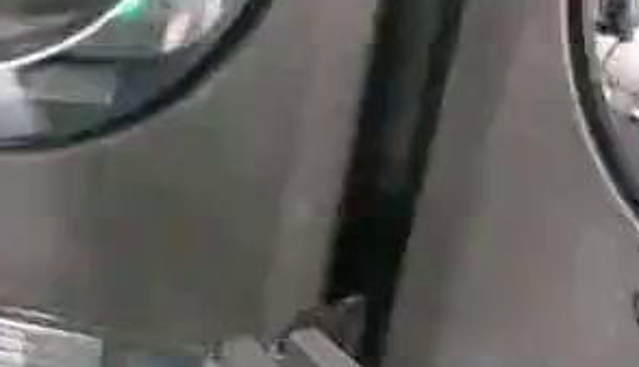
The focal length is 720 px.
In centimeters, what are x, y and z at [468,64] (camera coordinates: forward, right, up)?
(59.1, 12.5, 10.0)

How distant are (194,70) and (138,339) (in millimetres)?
289

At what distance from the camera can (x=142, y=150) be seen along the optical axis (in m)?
0.709

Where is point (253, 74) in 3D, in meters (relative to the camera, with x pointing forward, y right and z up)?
(0.671, -0.057, 0.098)

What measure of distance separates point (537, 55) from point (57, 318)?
53.5cm

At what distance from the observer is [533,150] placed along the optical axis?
1.979 feet

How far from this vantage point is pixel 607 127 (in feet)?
1.799

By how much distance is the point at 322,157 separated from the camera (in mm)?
683

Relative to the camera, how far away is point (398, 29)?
625mm

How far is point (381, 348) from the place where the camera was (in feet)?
2.377

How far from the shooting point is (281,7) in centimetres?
63.8

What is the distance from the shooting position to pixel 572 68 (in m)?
0.543

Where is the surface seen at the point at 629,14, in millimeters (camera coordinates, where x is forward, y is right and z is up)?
(505, 232, 128)

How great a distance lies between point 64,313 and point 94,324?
30 mm

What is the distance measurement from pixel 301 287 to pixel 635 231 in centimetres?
32.7

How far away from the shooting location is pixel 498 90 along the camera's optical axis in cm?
58.8
